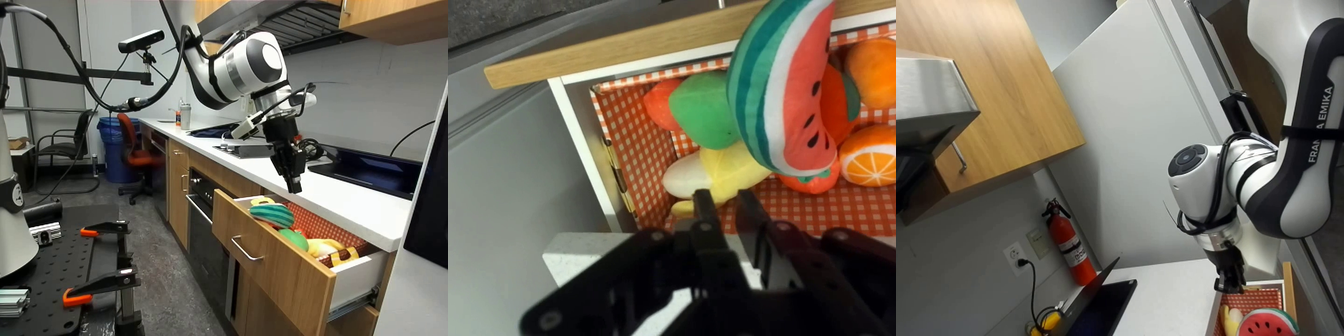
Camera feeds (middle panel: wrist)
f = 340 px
The surface at (x=499, y=234) has a depth from the camera of 35.6cm.
The estimated depth of the red plush fruit @ (x=664, y=105) from the camera is 30.4cm.
In the depth comparison of the green plush fruit @ (x=704, y=109) and the plush banana @ (x=732, y=170), the closer one is the green plush fruit.
The estimated depth of the plush watermelon slice @ (x=786, y=93) from the camera is 17.1cm.
